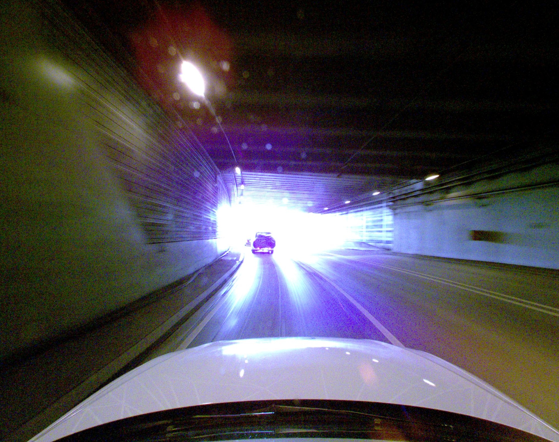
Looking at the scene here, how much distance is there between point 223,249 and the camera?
2009 cm

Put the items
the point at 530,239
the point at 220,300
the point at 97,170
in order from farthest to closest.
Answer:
the point at 530,239 > the point at 220,300 > the point at 97,170

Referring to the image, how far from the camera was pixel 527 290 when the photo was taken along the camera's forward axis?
21.1 ft

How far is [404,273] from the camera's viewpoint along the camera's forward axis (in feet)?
32.0

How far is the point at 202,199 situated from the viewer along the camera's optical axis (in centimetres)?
1209

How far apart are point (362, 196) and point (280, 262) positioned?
13948 millimetres

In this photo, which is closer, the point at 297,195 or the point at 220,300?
the point at 220,300

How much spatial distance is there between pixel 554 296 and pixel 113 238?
937 centimetres

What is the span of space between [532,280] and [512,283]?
0.99m

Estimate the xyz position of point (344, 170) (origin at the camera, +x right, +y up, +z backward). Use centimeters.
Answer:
(375, 281, -1562)

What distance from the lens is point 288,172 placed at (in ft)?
51.3

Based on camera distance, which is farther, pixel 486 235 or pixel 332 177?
pixel 332 177

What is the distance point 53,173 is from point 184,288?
433 centimetres

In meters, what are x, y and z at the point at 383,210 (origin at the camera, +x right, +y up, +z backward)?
(9.92, 0.92, -25.65)

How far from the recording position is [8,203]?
329cm

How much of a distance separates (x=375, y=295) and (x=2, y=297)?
20.8 ft

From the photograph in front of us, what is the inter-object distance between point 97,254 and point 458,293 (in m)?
7.76

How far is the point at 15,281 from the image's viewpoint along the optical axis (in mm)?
3362

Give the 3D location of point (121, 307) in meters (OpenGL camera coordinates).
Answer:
(-2.96, -1.61, -5.22)

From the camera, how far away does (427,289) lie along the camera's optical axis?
692 centimetres

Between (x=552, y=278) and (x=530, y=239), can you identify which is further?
(x=530, y=239)

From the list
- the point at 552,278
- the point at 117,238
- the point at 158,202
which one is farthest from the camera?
the point at 552,278

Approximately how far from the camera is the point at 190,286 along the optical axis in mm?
7717
